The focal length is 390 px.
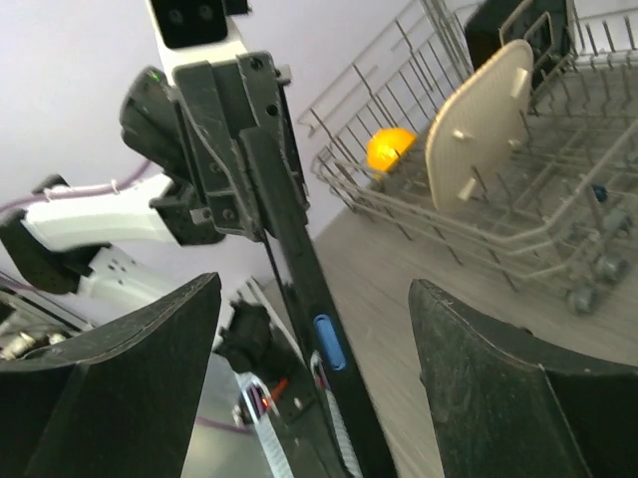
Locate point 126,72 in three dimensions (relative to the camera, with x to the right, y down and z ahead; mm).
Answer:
(-311, -266, 618)

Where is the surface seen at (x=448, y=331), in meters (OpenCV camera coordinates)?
(0.034, 0.024, 0.102)

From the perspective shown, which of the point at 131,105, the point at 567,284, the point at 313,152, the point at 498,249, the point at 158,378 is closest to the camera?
the point at 158,378

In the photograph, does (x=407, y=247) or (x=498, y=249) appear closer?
(x=498, y=249)

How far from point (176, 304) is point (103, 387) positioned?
0.130ft

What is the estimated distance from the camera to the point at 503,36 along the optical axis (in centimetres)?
50.2

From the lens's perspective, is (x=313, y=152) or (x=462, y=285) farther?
(x=313, y=152)

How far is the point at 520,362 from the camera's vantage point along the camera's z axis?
67 mm

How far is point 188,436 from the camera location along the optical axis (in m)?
0.116

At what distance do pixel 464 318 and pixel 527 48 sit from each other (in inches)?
19.14

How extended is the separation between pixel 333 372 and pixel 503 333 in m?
0.055

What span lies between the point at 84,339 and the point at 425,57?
36.75 inches

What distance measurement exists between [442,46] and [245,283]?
2.278 feet

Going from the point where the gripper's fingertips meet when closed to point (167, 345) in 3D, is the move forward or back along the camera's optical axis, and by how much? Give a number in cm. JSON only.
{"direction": "back", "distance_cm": 5.0}

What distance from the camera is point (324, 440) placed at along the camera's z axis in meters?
0.506

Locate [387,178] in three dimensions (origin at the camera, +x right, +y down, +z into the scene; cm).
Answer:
(12.6, -11.3, 73.7)

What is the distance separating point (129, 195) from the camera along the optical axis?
392 millimetres

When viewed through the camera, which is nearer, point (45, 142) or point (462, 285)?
point (462, 285)

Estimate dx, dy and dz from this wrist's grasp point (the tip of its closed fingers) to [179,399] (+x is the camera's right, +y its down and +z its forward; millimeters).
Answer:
(-36, 27, -42)

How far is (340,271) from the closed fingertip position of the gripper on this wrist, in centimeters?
57.7

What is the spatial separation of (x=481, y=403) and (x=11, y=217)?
501 millimetres

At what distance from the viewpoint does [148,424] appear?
0.088m

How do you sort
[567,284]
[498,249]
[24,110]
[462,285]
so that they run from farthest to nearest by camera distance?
1. [24,110]
2. [462,285]
3. [567,284]
4. [498,249]

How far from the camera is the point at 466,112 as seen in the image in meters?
0.441

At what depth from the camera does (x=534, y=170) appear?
58.8cm

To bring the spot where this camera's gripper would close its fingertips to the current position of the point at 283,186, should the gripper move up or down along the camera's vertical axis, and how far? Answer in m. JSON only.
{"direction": "up", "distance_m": 0.038}

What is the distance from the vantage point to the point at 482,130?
47.4 cm
